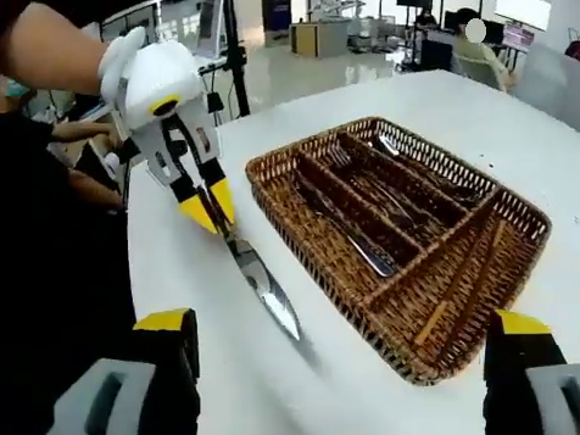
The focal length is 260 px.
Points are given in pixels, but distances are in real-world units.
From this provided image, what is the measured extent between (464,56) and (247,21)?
18.680 feet

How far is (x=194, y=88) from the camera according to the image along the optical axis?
18.1 cm

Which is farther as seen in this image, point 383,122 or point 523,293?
point 383,122

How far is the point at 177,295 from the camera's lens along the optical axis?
0.287m

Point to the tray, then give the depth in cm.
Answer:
[470, 282], 22.0 cm

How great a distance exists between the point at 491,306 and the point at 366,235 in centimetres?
16.9

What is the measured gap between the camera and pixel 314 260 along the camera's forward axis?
0.242 m

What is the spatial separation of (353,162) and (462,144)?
0.248m

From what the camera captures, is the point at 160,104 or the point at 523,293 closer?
the point at 160,104

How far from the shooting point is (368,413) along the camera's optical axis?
16.9cm

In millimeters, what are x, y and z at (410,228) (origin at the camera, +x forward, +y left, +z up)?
(288, -145, -15)

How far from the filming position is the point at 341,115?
1.808ft

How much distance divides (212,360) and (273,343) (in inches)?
2.70

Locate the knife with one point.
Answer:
(266, 294)

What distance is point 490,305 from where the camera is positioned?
0.644 feet

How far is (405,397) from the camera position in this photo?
170mm

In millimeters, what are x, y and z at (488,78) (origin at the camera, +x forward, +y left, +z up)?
(1279, -1428, 1043)

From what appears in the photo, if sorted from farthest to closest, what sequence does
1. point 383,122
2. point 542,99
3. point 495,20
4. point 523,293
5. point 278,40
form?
point 278,40 > point 495,20 > point 542,99 > point 383,122 > point 523,293

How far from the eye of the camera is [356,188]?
13.96 inches
